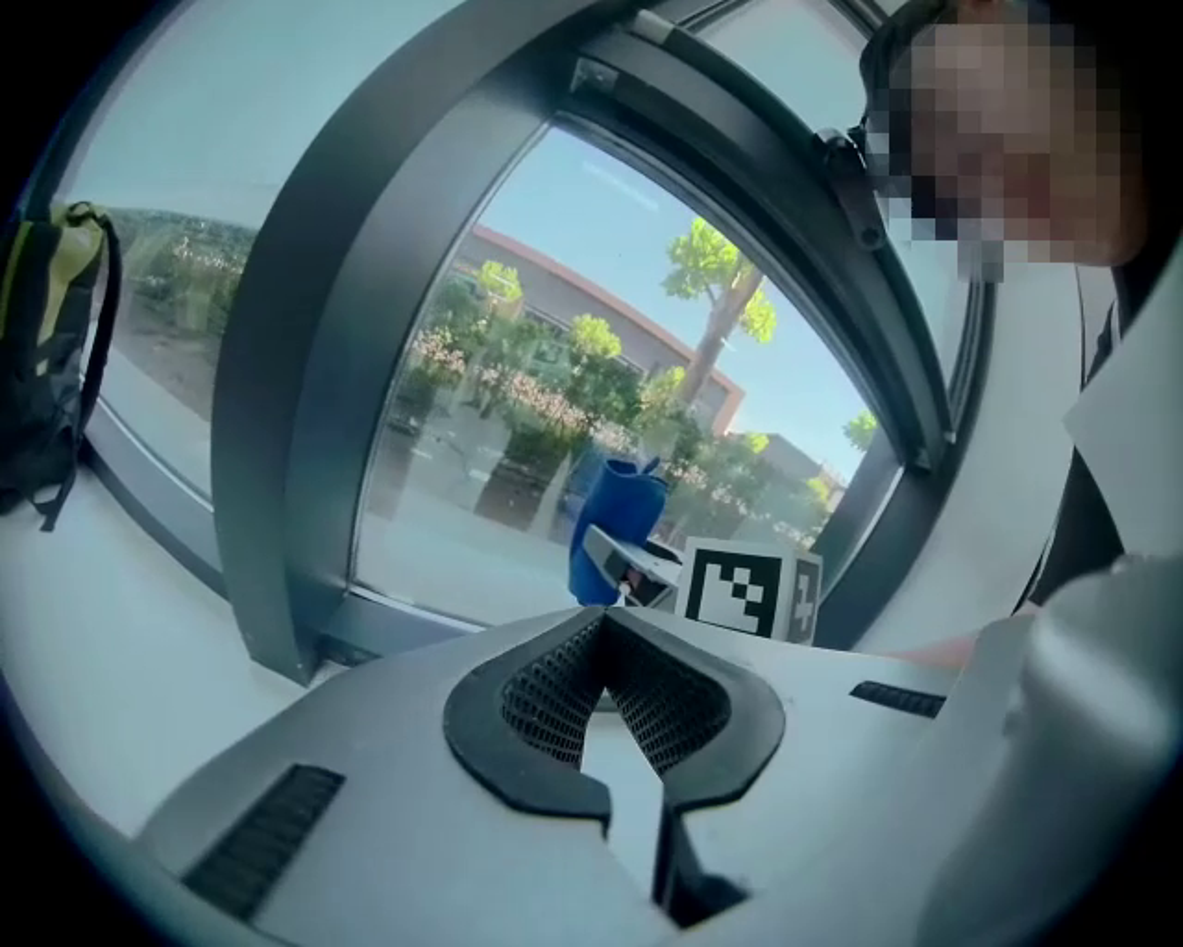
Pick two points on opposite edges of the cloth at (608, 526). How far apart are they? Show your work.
Real span ~ 7.2 cm
Edges: (578, 514), (646, 543)
Apparent span = sqrt((646 - 578)**2 + (543 - 514)**2) = 74 px
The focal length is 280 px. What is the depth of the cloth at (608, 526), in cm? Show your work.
Distance from the camera = focal length * real span / apparent span = 280 * 7.2 / 74 = 27.2 cm
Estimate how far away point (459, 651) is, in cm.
6.8
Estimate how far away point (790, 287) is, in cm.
27.1
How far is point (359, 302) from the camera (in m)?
0.122
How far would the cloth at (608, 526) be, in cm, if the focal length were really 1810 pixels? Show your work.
Distance from the camera = focal length * real span / apparent span = 1810 * 7.2 / 74 = 176.1 cm
